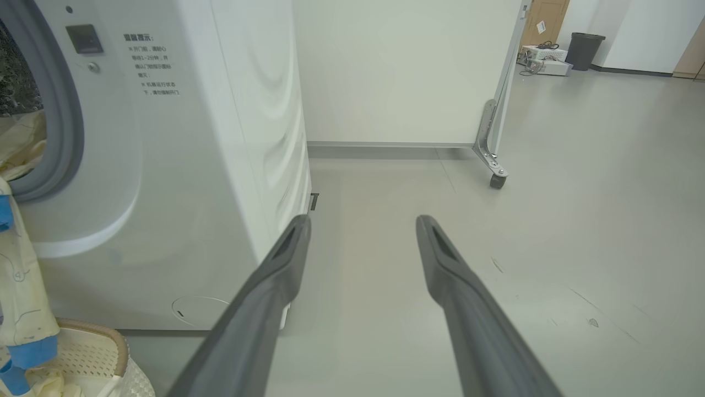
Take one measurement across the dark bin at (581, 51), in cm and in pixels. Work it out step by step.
Real size ≈ 25.0 cm
Edge pixels: (568, 48), (595, 54)
Apparent size = √((595 - 568)² + (54 - 48)²) = 28 px
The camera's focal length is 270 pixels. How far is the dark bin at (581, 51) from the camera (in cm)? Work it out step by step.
Distance from the camera = focal length × real size / apparent size = 270 × 25.0 / 28 = 241.1 cm
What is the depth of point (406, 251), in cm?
55.1
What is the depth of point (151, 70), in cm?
17.5
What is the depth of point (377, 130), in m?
0.766
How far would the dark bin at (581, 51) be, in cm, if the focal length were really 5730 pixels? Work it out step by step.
Distance from the camera = focal length × real size / apparent size = 5730 × 25.0 / 28 = 5116.1 cm
